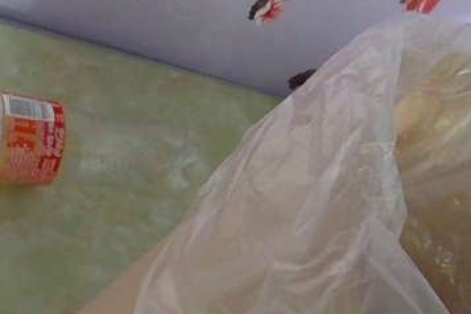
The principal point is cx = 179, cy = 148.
**Question:** How far and in which direction is the bottle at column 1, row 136 from the gripper's fingertips? Give it as x, y, z in inches using camera axes x right, y forward, z up.
**Answer:** (-4.5, 9.3, 1.5)

